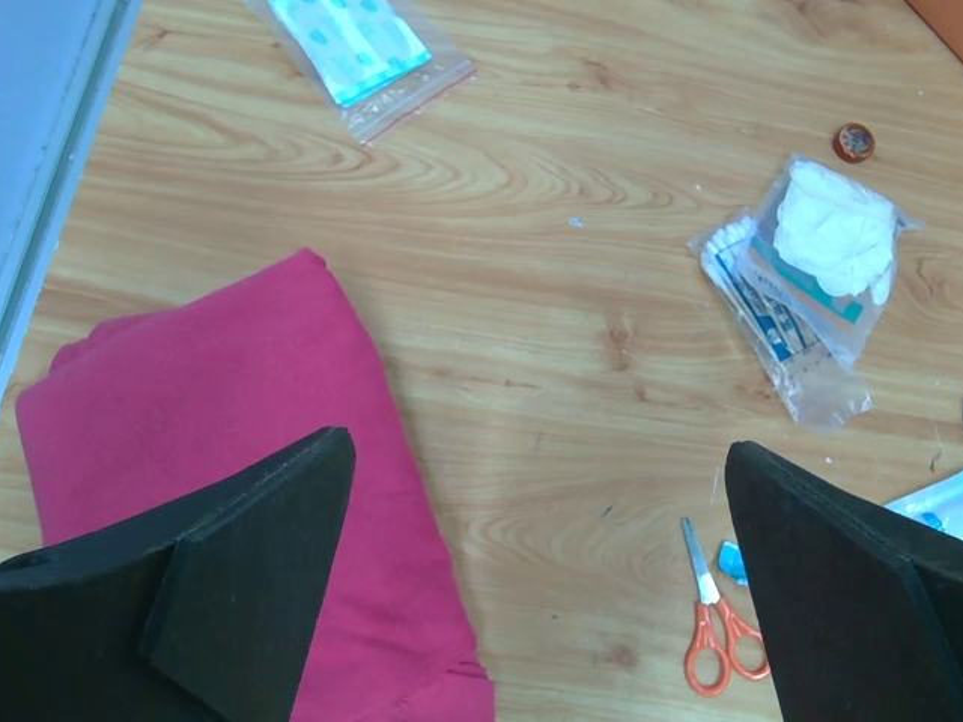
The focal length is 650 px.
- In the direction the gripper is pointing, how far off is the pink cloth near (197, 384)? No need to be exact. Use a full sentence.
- The forward offset of the pink cloth near (197, 384) from the gripper's fingertips along the approach axis is 10 centimeters.
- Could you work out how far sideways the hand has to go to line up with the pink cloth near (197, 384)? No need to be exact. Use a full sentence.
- The off-center distance of the pink cloth near (197, 384) from the gripper centerline is 16 centimeters left.
